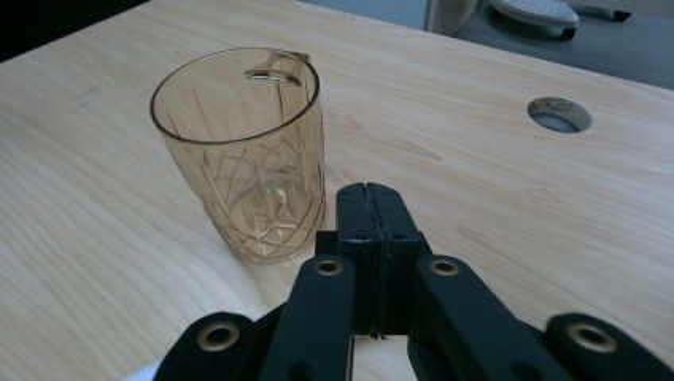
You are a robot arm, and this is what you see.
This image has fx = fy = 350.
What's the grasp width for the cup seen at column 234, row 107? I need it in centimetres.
7.1 centimetres
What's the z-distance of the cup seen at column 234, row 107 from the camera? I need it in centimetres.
20.4 centimetres
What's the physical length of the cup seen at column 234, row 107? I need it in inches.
4.7 inches
